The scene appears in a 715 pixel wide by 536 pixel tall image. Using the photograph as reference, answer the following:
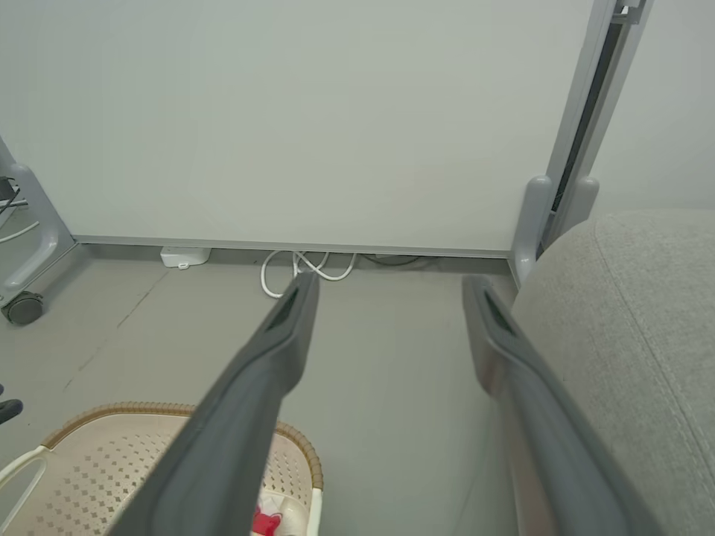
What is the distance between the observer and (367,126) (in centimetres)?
57.4

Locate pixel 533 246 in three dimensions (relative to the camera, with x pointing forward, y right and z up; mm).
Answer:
(669, 337, 41)

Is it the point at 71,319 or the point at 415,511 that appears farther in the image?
the point at 71,319

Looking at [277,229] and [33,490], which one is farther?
[277,229]

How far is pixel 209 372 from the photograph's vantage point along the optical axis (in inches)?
24.44

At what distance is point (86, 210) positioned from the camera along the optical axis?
766 mm

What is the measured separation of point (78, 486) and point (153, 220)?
1.620ft

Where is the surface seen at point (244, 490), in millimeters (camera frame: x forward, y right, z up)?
(65, -20, -39)

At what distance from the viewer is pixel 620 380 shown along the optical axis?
0.21m

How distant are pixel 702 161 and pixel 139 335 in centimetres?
101.3

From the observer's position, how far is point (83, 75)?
58.6 centimetres

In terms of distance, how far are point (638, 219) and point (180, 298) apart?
0.77 metres

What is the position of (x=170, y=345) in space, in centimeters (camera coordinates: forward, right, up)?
(66.9, -32.6, -13.6)

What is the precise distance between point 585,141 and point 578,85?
0.296 feet

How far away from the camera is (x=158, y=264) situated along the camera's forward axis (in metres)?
0.85

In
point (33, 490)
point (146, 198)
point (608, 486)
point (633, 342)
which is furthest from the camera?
point (146, 198)

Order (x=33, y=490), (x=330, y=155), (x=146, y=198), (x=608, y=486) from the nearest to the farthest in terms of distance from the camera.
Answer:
(x=608, y=486) → (x=33, y=490) → (x=330, y=155) → (x=146, y=198)

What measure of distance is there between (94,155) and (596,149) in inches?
33.89

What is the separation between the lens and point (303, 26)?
49.8cm

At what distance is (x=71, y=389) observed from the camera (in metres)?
0.61

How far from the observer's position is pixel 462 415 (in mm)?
534

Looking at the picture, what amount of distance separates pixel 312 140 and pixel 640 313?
0.52m

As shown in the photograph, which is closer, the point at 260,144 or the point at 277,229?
the point at 260,144
